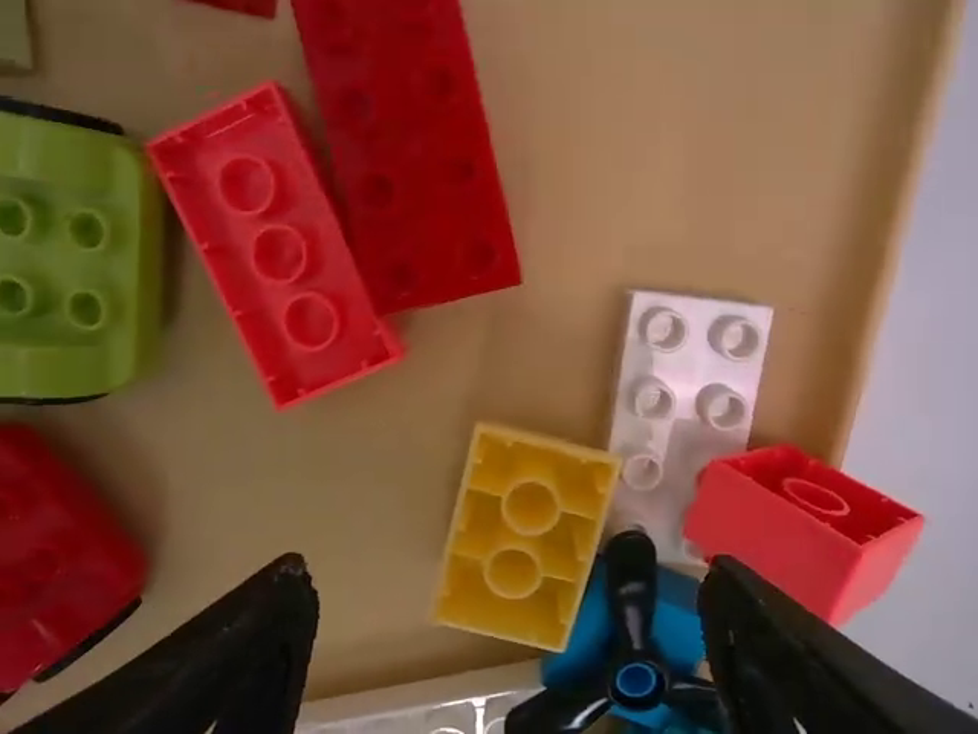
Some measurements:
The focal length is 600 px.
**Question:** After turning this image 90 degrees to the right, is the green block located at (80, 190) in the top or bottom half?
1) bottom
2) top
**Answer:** 2)

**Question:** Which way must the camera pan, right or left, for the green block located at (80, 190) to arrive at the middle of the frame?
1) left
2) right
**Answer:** 1)

